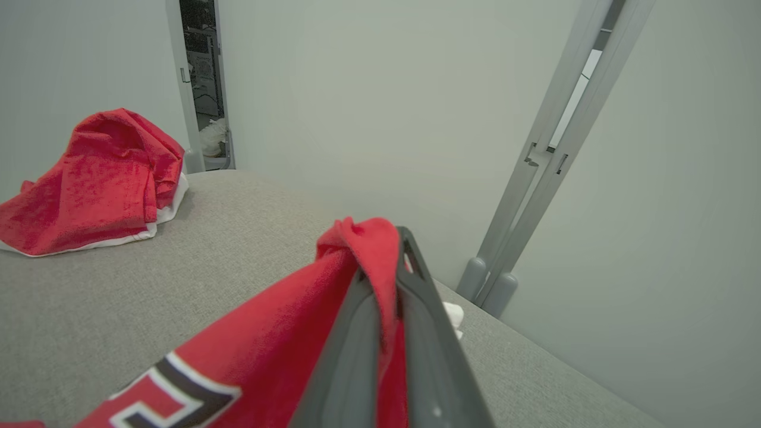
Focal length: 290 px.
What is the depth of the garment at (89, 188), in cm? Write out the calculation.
Physical span ~ 13.7 cm
Edges: (80, 123), (98, 246)
Span in pixels = sqrt((98 - 80)**2 + (246 - 123)**2) = 124 px
Depth = focal length * physical span / span in pixels = 290 * 13.7 / 124 = 32.0 cm
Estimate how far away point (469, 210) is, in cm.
59.9
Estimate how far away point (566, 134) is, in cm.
45.9
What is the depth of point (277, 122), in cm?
88.0
